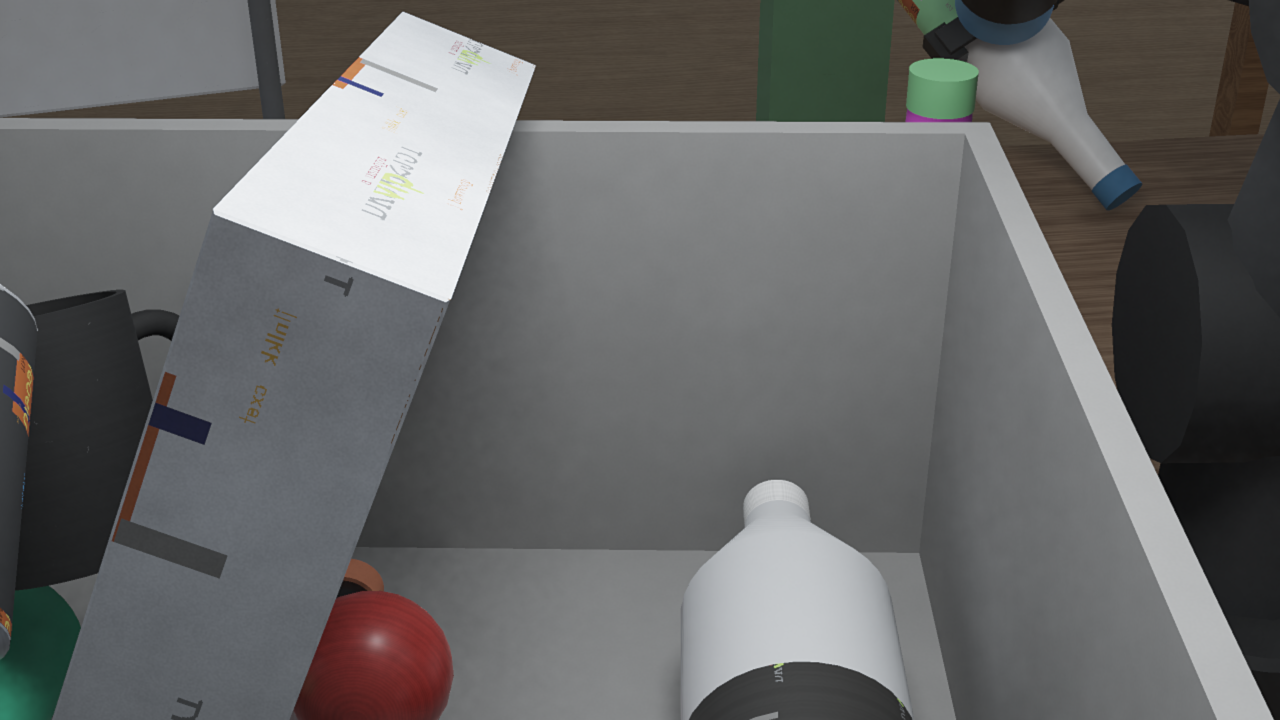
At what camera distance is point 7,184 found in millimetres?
659

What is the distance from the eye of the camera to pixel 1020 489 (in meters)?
0.531

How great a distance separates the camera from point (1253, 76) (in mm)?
2920

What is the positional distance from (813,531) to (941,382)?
110 millimetres

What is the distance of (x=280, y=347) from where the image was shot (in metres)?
0.367

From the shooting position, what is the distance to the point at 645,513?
0.738m

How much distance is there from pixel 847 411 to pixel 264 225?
398 millimetres

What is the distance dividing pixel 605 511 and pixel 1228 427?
0.288 m

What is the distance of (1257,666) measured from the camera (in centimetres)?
63.2

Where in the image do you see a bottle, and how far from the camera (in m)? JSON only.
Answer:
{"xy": [1040, 98], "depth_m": 1.083}

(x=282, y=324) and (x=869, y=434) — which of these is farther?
(x=869, y=434)

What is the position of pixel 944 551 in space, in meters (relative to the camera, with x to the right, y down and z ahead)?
(0.134, 0.084, 0.678)

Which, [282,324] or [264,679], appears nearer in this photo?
[282,324]

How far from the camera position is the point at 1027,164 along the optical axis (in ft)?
3.837

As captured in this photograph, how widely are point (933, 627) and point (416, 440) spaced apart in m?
0.253

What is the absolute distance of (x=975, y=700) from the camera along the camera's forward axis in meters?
0.607

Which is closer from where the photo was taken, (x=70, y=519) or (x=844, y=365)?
(x=70, y=519)

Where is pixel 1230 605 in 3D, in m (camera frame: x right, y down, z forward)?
(0.251, 0.104, 0.653)
